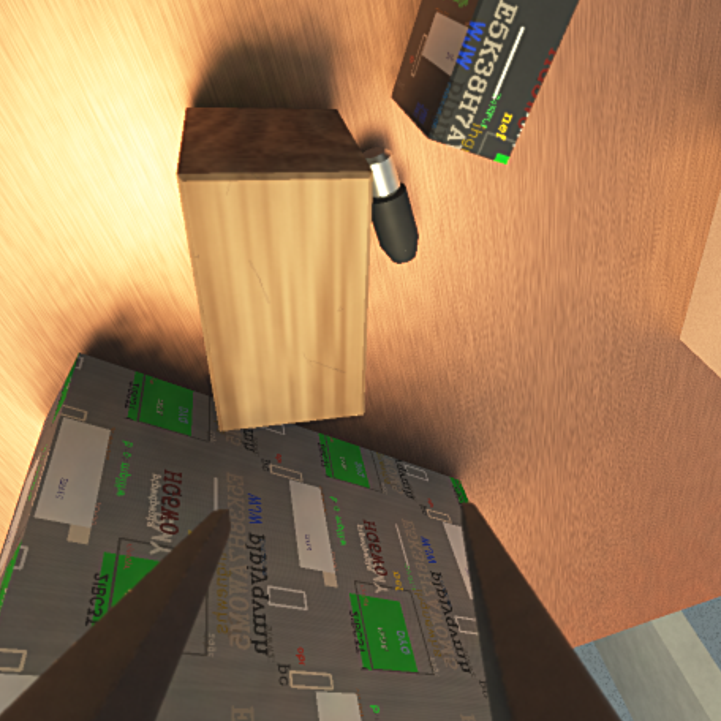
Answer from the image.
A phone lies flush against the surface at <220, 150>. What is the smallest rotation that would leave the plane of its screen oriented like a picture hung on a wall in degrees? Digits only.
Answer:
0
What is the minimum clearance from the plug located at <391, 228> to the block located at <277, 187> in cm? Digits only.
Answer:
0.6
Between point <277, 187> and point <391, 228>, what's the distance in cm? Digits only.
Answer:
6.6
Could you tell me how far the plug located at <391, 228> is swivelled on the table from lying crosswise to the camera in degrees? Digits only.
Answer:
72
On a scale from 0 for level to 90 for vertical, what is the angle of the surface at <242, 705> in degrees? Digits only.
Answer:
90
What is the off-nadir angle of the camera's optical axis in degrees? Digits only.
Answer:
39
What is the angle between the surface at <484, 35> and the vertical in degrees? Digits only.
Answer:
90
